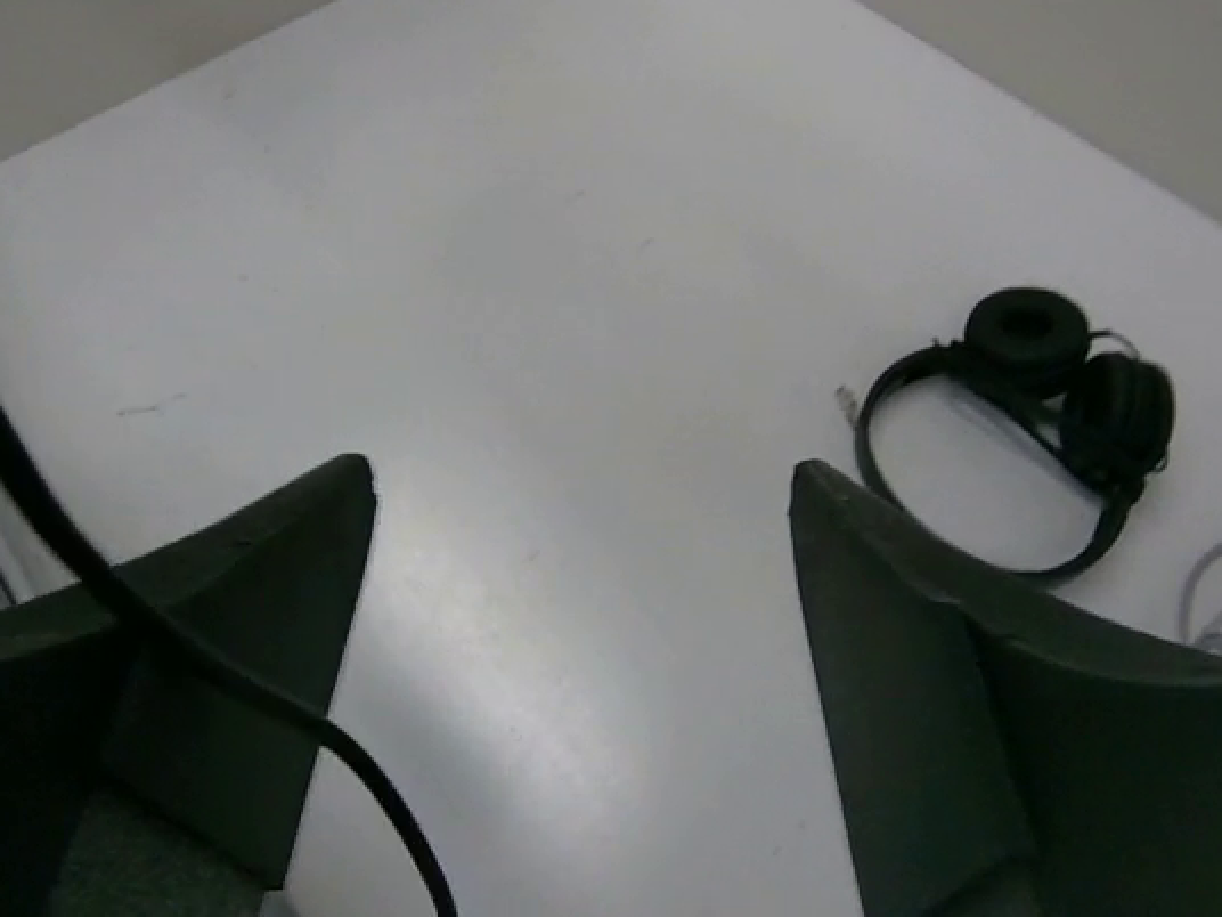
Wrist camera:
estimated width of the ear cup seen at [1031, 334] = 2.6 inches.
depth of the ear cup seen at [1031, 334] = 20.4 inches.
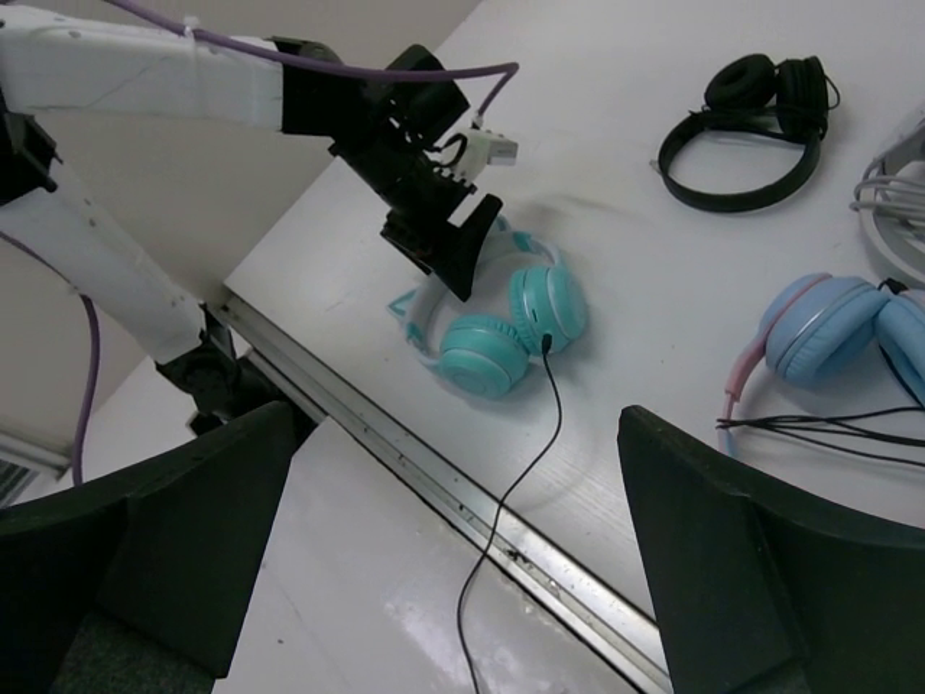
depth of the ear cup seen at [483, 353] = 19.4 inches.
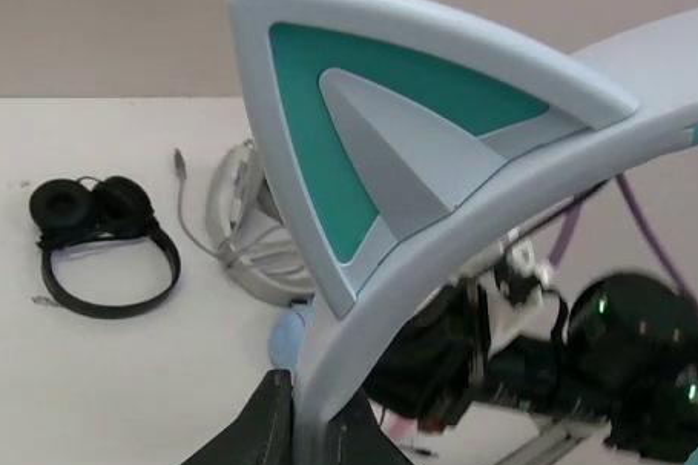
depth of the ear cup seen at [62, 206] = 26.0 inches.
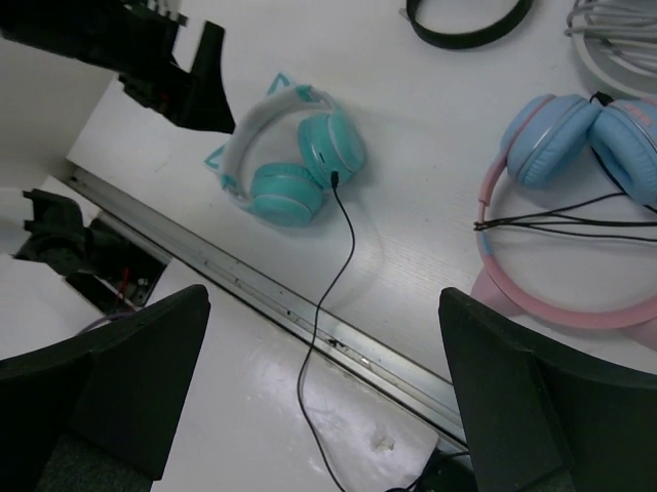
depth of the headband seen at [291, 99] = 21.2 inches.
